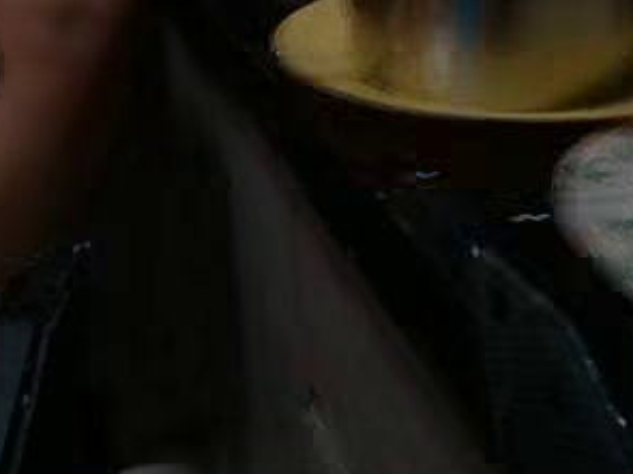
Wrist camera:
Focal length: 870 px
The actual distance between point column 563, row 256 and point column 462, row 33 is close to 11.7 centimeters.
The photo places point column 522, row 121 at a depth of 34.0 centimeters.
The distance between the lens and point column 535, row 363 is 9.6 centimeters.
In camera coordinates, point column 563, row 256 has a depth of 28.0 centimeters.
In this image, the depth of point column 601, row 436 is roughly 8.3 centimeters.
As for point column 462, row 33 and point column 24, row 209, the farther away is point column 24, row 209.
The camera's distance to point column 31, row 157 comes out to 61.0 centimeters.
